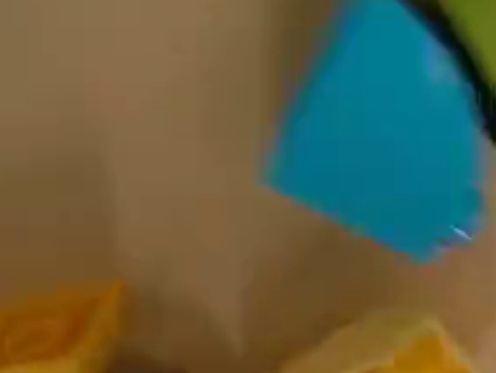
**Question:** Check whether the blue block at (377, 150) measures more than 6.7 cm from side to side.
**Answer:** No

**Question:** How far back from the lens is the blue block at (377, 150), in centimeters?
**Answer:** Approx. 9.9 cm

